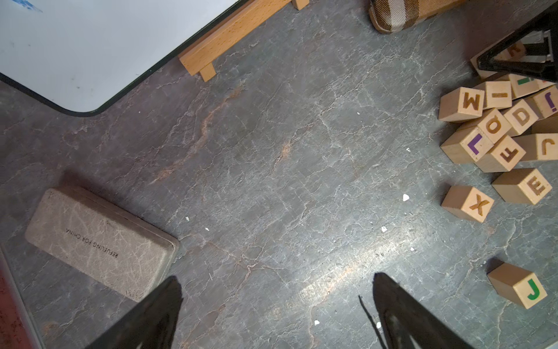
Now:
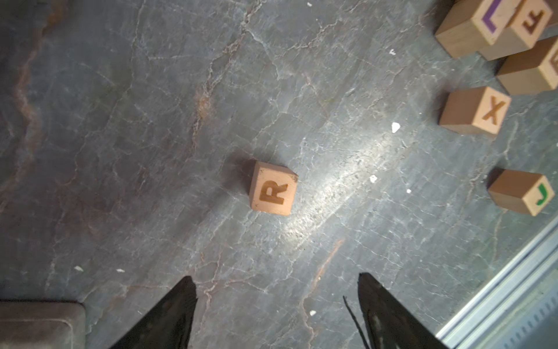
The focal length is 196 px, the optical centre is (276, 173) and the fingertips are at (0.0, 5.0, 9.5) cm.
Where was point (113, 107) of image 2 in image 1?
[241, 138]
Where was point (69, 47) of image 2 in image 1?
[234, 108]
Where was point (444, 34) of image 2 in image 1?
[445, 147]
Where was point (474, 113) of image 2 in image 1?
[463, 202]
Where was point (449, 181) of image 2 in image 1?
[449, 254]
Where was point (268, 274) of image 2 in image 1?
[292, 272]
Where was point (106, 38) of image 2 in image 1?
[251, 108]
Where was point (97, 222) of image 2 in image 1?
[208, 195]
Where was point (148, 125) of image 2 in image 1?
[254, 152]
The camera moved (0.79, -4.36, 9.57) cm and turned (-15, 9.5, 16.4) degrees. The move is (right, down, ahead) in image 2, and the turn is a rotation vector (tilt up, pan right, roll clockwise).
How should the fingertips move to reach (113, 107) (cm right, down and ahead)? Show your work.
In image 1: (241, 138)
Lens distortion: small
Corrected for the turn = (241, 138) rotated by (15, -9.5, -16.4) degrees = (184, 97)
Parallax in x = 184 − 113 = 71 px
Pixels from centre = 184 − 276 = -92 px
Depth = (focal length × move right − pixels from centre × move ahead) / parallax = (196 × 0.79 − (-92) × 9.57) / 71 = (154.84 − (-880.44)) / 71 = 1035.28 / 71 = 14.6 cm
Right of the camera ≈ -12.2 cm
Down from the camera ≈ -4.6 cm
Offset = (right, down, depth) − fingertips = (-12.2, -4.6, 14.6) − (0.0, 5.0, 9.5) = (-12.2, -9.6, 5.1) cm
Would the fingertips close on that exact spot? no
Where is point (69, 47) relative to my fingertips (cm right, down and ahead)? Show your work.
In image 1: (234, 108)
Lens distortion: small
Corrected for the turn = (234, 108) rotated by (15, -9.5, -16.4) degrees = (162, 62)
Parallax in x = 162 − 69 = 93 px
Pixels from centre = 162 − 276 = -114 px
Depth = (focal length × move right − pixels from centre × move ahead) / parallax = (196 × 0.79 − (-114) × 9.57) / 93 = (154.84 − (-1090.98)) / 93 = 1245.82 / 93 = 13.4 cm
Right of the camera ≈ -14.2 cm
Down from the camera ≈ -8.1 cm
Offset = (right, down, depth) − fingertips = (-14.2, -8.1, 13.4) − (0.0, 5.0, 9.5) = (-14.2, -13.1, 3.9) cm
Would the fingertips close on that exact spot? no
